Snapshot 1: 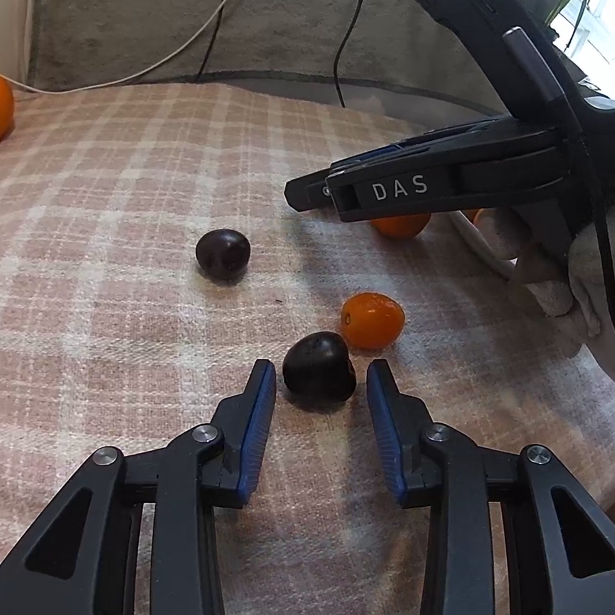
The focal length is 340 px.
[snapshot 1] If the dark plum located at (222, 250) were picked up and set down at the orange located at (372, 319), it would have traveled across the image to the right.
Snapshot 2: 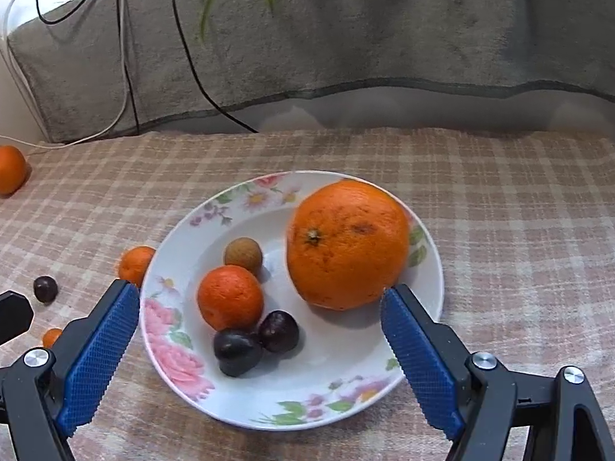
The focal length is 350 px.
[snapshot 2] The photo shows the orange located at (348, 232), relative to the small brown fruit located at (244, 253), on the right.
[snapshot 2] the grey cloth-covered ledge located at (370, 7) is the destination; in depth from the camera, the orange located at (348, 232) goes farther
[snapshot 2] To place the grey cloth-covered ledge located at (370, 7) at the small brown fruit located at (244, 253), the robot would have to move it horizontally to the left in the image.
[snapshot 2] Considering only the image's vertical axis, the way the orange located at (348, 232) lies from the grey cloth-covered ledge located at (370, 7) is down.
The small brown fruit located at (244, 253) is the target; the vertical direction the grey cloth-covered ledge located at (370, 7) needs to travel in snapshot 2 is down.
